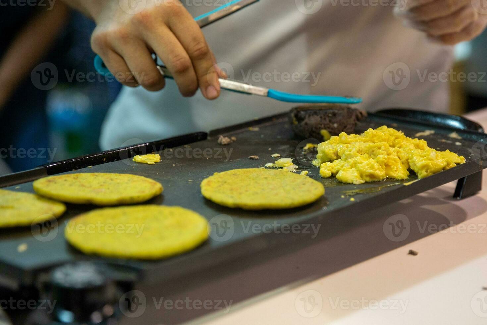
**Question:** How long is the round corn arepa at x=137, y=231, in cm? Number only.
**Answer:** 10.8

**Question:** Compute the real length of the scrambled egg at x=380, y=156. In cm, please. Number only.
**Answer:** 13.5

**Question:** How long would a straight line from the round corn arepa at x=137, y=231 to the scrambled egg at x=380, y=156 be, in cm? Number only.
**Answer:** 23.5

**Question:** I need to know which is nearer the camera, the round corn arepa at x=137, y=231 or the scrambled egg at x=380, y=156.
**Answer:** round corn arepa

